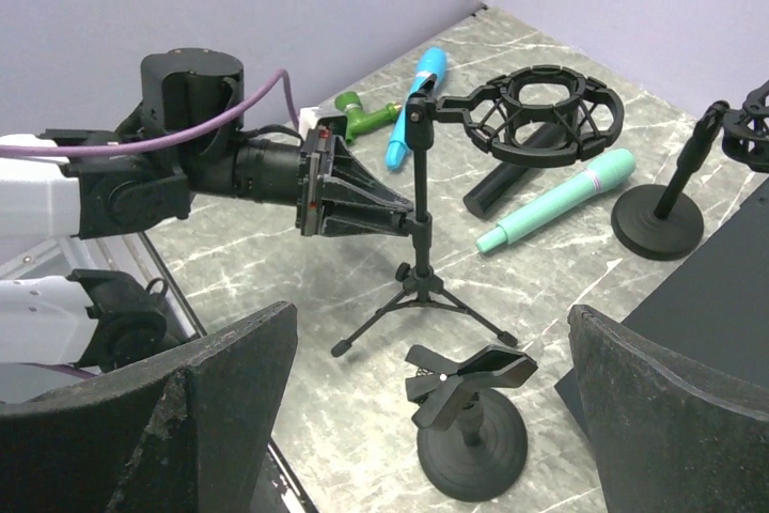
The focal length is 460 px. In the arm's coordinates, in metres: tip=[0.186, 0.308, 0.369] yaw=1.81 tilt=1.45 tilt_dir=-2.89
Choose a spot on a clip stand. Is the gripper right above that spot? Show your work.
Clip stand: at (460, 394)
Where the gripper would land: (475, 473)
Offset right in the picture ≈ 0.001 m
Offset up in the picture ≈ 0.015 m
Picture right, in the arm's axes = (cos(yaw), sin(yaw)) = (cos(1.81), sin(1.81)) = (-0.237, 0.972)
Picture up, in the arm's axes = (-sin(yaw), cos(yaw)) = (-0.972, -0.237)
Move = offset right × picture right + offset up × picture up = 0.001 × (-0.237, 0.972) + 0.015 × (-0.972, -0.237) = (-0.015, -0.003) m
New position = tip + move = (0.186, 0.308) + (-0.015, -0.003) = (0.171, 0.305) m
Distance to move = √((-0.015)² + (-0.003)²) = 0.015 m
Lined up (within 0.02 m)? 0.015 < 0.02, so yes
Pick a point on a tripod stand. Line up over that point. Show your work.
Tripod stand: at (422, 283)
Where the gripper would land: (475, 473)
Offset right in the picture ≈ -0.048 m
Offset up in the picture ≈ 0.173 m
Picture right, in the arm's axes = (cos(yaw), sin(yaw)) = (cos(1.81), sin(1.81)) = (-0.237, 0.972)
Picture up, in the arm's axes = (-sin(yaw), cos(yaw)) = (-0.972, -0.237)
Move = offset right × picture right + offset up × picture up = -0.048 × (-0.237, 0.972) + 0.173 × (-0.972, -0.237) = (-0.157, -0.088) m
New position = tip + move = (0.186, 0.308) + (-0.157, -0.088) = (0.029, 0.220) m
Distance to move = √((-0.157)² + (-0.088)²) = 0.180 m
Lined up before moving (within 0.02 m)? 0.180 ≥ 0.02, so no
